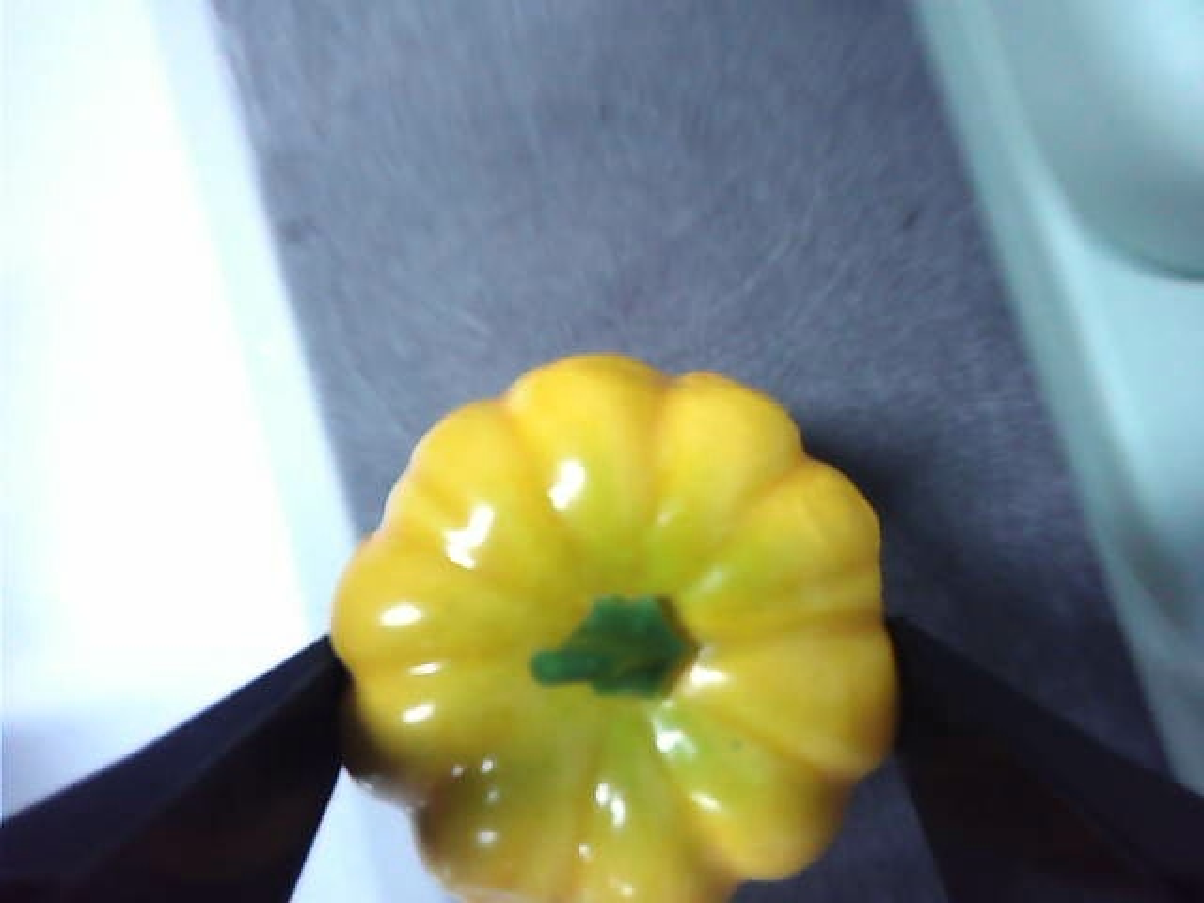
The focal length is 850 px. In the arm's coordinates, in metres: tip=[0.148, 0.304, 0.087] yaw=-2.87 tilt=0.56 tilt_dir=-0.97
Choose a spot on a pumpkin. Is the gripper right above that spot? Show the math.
Pumpkin: pixel (621, 621)
Spot straight below the gripper: (623, 652)
Error right in the picture ≈ 0.004 m
Error up in the picture ≈ 0.006 m
Picture right, in the arm's axes = (cos(yaw), sin(yaw)) = (cos(-2.87), sin(-2.87)) = (-0.963, -0.268)
Picture up, in the arm's axes = (-sin(yaw), cos(yaw)) = (0.268, -0.963)
Move = error right × picture right + error up × picture up = 0.004 × (-0.963, -0.268) + 0.006 × (0.268, -0.963) = (-0.002, -0.007) m
Target = tip + move = (0.148, 0.304) + (-0.002, -0.007) = (0.146, 0.297) m
Length of the move = √((-0.002)² + (-0.007)²) = 0.007 m
Lined up (within 0.02 m)? 0.007 < 0.02, so yes
